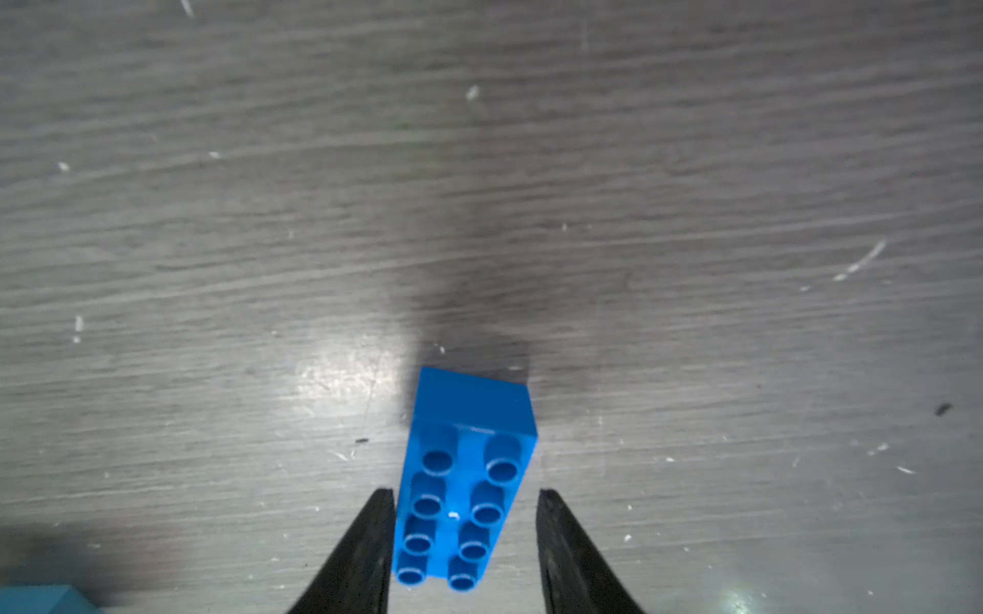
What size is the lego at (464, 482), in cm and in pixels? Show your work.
True size ≈ 6.1 cm
Edges: (447, 582), (483, 378)
Size in the image = √((483 − 447)² + (582 − 378)²) = 207 px
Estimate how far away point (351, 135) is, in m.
0.073
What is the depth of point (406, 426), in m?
0.108
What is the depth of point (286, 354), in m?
0.096
